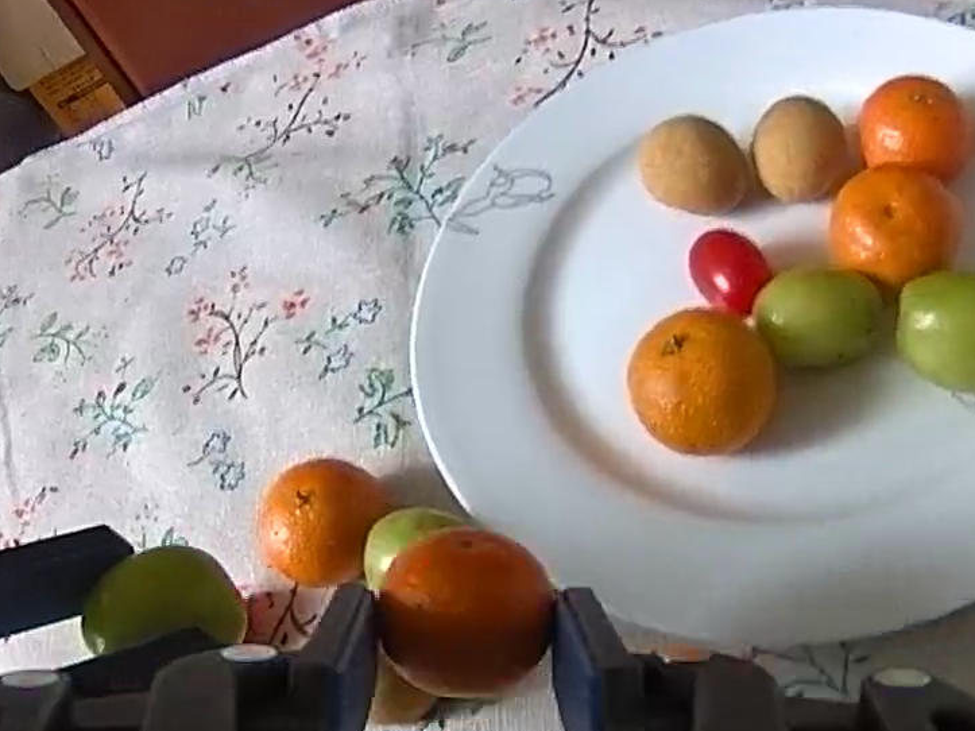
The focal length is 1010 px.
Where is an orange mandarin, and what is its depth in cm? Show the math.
Location: (467, 611)
Opposite edges: (464, 528), (464, 697)
Apparent span = 697 − 528 = 169 px
Real span ≈ 2.5 cm
Distance from the camera = focal length × real span ÷ apparent span = 1010 × 2.5 ÷ 169 = 14.9 cm
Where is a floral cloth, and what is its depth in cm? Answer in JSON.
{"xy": [204, 305], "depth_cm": 35.1}
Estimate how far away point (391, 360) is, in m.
0.295
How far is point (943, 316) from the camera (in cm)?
20.1
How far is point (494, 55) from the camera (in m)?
0.353
